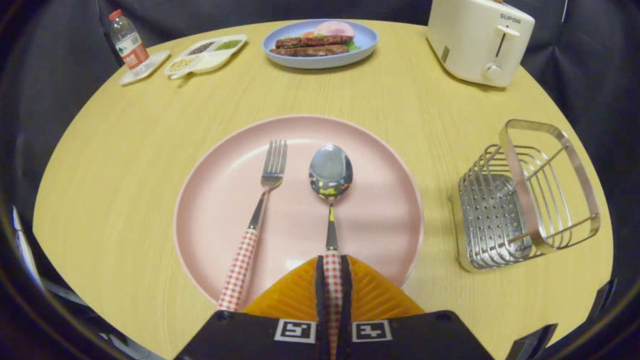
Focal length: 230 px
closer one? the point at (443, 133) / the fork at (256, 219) the fork at (256, 219)
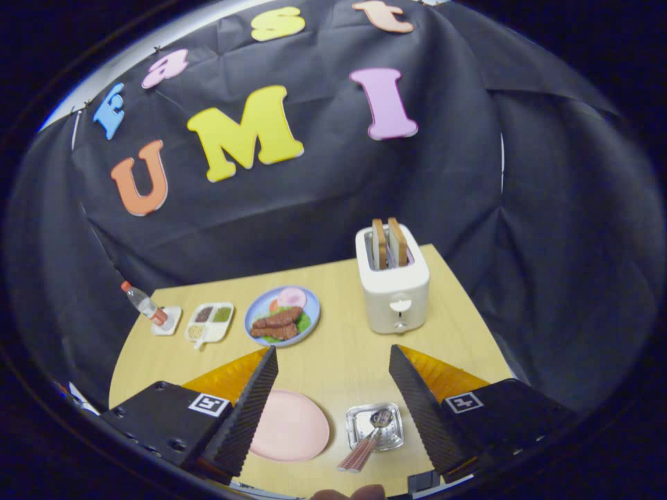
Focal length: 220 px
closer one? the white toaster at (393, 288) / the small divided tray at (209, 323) the white toaster
